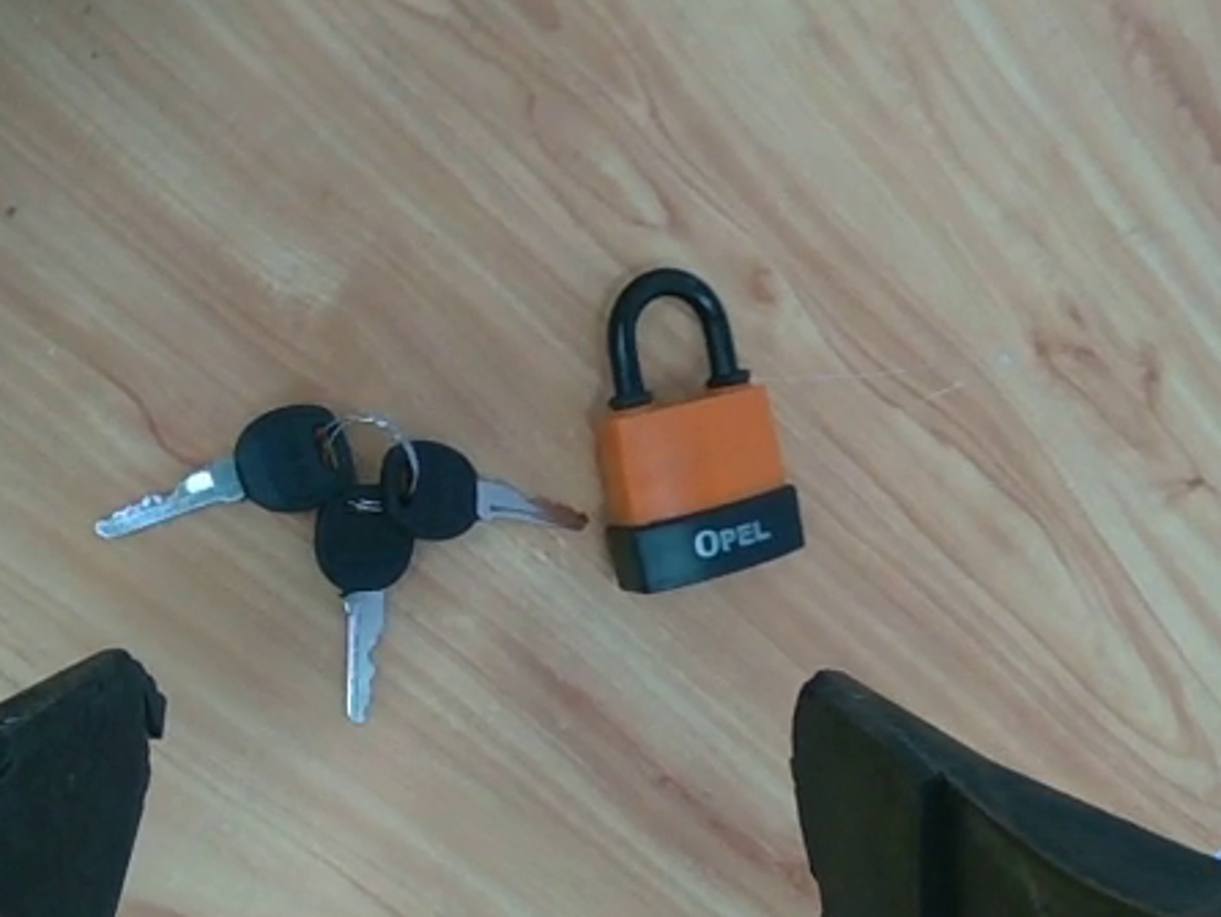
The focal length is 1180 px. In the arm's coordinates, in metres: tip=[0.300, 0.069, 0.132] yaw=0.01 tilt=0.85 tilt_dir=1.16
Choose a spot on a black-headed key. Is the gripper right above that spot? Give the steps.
Black-headed key: pixel (360, 540)
Going straight down, the gripper lands at: (268, 565)
Gap right in the picture ≈ 0.018 m
Gap up in the picture ≈ 0.005 m
Picture right, in the arm's axes = (cos(yaw), sin(yaw)) = (cos(0.01), sin(0.01)) = (1.000, 0.010)
Picture up, in the arm's axes = (-sin(yaw), cos(yaw)) = (-0.010, 1.000)
Move = gap right · picture right + gap up · picture up = 0.018 · (1.000, 0.010) + 0.005 · (-0.010, 1.000) = (0.018, 0.005) m
Target = tip + move = (0.300, 0.069) + (0.018, 0.005) = (0.318, 0.074) m
Length of the move = √(0.018² + 0.005²) = 0.019 m
Lined up (within 0.02 m)? 0.019 < 0.02, so yes
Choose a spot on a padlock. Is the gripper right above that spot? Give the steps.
Padlock: pixel (691, 453)
Going straight down, the gripper lands at: (268, 565)
Gap right in the picture ≈ 0.093 m
Gap up in the picture ≈ 0.023 m
Picture right, in the arm's axes = (cos(yaw), sin(yaw)) = (cos(0.01), sin(0.01)) = (1.000, 0.010)
Picture up, in the arm's axes = (-sin(yaw), cos(yaw)) = (-0.010, 1.000)
Move = gap right · picture right + gap up · picture up = 0.093 · (1.000, 0.010) + 0.023 · (-0.010, 1.000) = (0.093, 0.024) m
Target = tip + move = (0.300, 0.069) + (0.093, 0.024) = (0.393, 0.093) m
Length of the move = √(0.093² + 0.024²) = 0.096 m
Lined up (within 0.02 m)? 0.096 ≥ 0.02, so no
